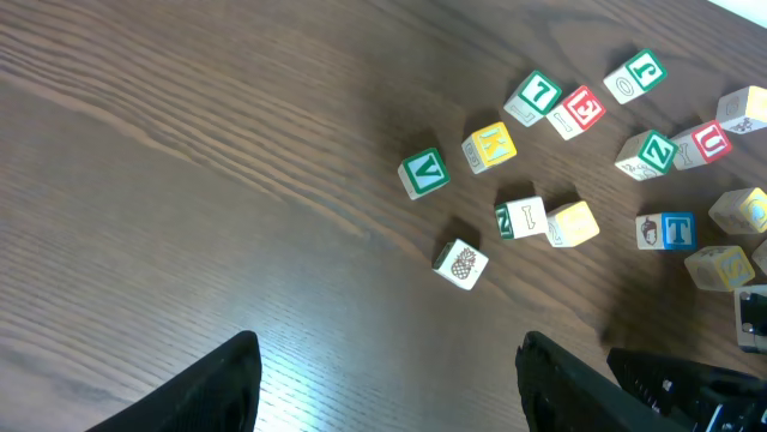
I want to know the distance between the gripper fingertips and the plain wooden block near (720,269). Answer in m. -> That's about 0.365 meters.
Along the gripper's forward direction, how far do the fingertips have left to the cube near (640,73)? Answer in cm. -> Still 28.5 centimeters.
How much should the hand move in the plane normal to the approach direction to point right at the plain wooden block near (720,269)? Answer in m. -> Shift 0.283 meters right and 0.111 meters down.
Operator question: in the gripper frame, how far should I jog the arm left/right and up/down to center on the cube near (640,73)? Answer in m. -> Shift 0.221 meters right and 0.036 meters up.
